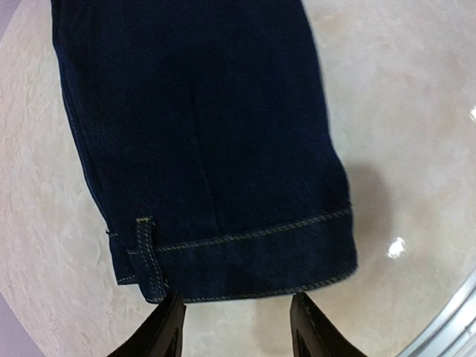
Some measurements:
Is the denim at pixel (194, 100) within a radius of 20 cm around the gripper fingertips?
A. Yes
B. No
A
